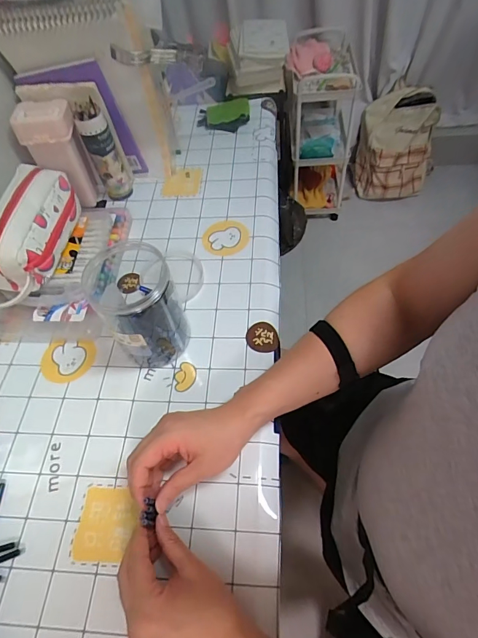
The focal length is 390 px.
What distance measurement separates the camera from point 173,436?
0.408 m

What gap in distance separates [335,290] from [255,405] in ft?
4.809

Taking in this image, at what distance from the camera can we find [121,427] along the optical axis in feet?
1.656

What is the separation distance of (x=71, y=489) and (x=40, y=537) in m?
0.056

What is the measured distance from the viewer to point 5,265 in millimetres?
520

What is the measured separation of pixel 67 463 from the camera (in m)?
0.487

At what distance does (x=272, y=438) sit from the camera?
487 millimetres

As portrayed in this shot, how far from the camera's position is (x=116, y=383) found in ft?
1.778

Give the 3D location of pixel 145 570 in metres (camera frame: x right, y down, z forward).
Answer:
(-0.085, 0.230, 0.357)

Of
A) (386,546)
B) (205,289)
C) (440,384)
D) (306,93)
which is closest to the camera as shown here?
(440,384)

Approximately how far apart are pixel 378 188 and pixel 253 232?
129.7 centimetres

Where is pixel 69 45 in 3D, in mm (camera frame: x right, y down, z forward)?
(-251, -404, 579)

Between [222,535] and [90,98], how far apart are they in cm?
67.1

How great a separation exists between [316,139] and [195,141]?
84.7 cm

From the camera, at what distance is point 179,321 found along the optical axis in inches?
23.06

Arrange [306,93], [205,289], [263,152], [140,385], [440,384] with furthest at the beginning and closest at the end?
[306,93]
[263,152]
[205,289]
[140,385]
[440,384]

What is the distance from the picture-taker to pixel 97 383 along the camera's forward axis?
21.43 inches

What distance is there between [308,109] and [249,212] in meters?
1.295

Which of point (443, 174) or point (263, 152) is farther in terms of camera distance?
point (443, 174)

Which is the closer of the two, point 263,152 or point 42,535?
point 42,535

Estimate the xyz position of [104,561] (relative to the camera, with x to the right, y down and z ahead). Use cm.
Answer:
(-14.6, 26.3, 42.4)

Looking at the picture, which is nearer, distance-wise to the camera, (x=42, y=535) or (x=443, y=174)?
(x=42, y=535)

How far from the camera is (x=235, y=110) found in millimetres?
880
